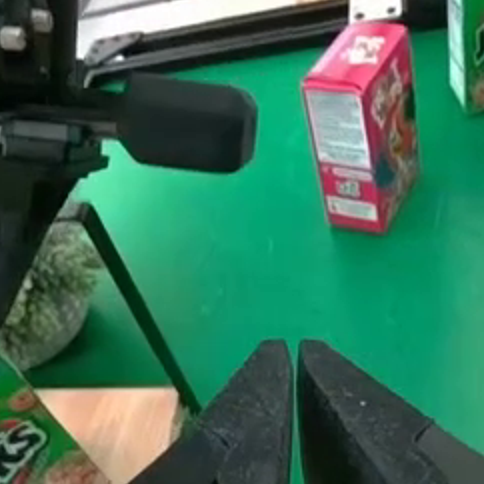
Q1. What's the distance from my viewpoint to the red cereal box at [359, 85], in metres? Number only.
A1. 0.371

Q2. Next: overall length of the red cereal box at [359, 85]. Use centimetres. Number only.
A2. 13.4

